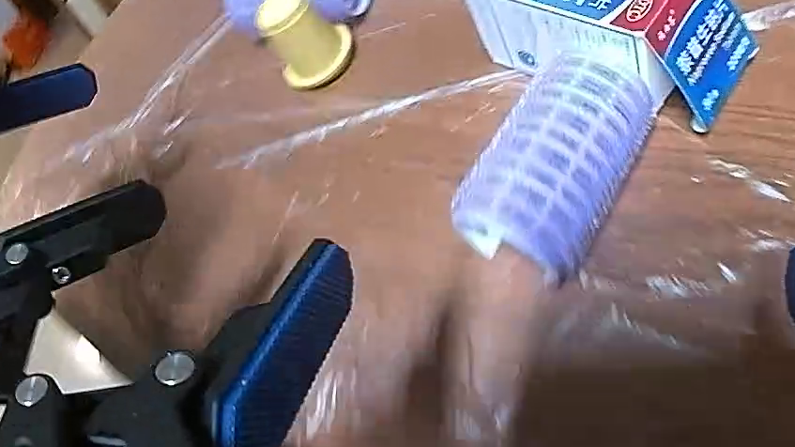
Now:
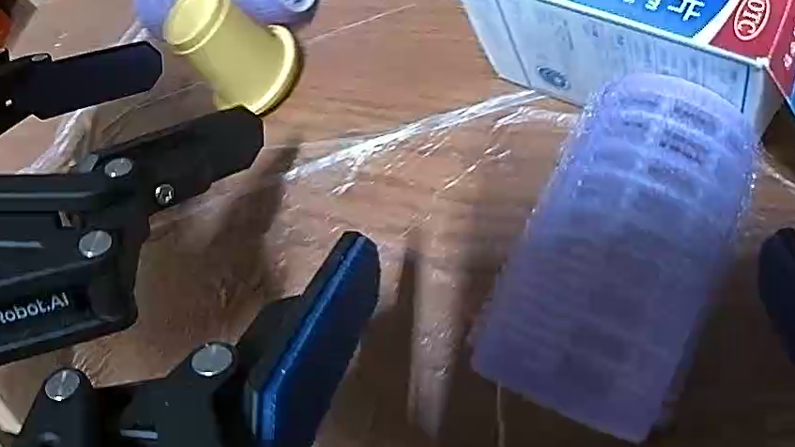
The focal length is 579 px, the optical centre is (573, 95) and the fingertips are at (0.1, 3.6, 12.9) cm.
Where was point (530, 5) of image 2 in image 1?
[509, 4]
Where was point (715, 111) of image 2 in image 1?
[618, 68]
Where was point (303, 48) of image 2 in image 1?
[356, 41]
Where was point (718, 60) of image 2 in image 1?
[615, 34]
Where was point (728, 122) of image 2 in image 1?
[627, 76]
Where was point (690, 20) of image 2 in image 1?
[600, 10]
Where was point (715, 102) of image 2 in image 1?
[619, 63]
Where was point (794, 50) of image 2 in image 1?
[668, 29]
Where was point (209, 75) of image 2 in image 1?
[284, 56]
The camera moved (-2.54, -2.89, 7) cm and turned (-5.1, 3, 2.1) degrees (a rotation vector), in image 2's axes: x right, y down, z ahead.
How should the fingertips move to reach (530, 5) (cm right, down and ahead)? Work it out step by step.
Match in image 1: (509, 4)
Lens distortion: small
With the camera's turn undone = (509, 4) rotated by (5.1, -3, -2.1) degrees = (472, -48)
Disparity in x = 472 - 530 = -58 px
Pixels from centre = 472 - 573 = -101 px
Depth = (focal length * move right - pixels from centre * move ahead) / disparity = (579 * (-2.54) - (-101) * 7) / (-58) = (-1470.66 - (-707)) / (-58) = -763.66 / (-58) = 13.2 cm
Right of the camera = (x - centre x) * depth / focal length = (530 - 573) * 13.2 / 579 = -1.0 cm
Down from the camera = (y - centre y) * depth / focal length = (5 - 95) * 13.2 / 579 = -2.1 cm
Offset = (right, down, depth) - fingertips = (-1.0, -2.1, 13.2) - (0.1, 3.6, 12.9) = (-1.1, -5.7, 0.3) cm
Between the fingers? no
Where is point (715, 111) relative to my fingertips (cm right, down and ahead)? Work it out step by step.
Match in image 1: (618, 68)
Lens distortion: small
With the camera's turn undone = (618, 68) rotated by (5.1, -3, -2.1) degrees = (586, 15)
Disparity in x = 586 - 715 = -129 px
Pixels from centre = 586 - 573 = 13 px
Depth = (focal length * move right - pixels from centre * move ahead) / disparity = (579 * (-2.54) - 13 * 7) / (-129) = (-1470.66 - 91) / (-129) = -1561.66 / (-129) = 12.1 cm
Right of the camera = (x - centre x) * depth / focal length = (715 - 573) * 12.1 / 579 = 3.0 cm
Down from the camera = (y - centre y) * depth / focal length = (111 - 95) * 12.1 / 579 = 0.3 cm
Offset = (right, down, depth) - fingertips = (3.0, 0.3, 12.1) - (0.1, 3.6, 12.9) = (2.9, -3.3, -0.8) cm
Between the fingers? no
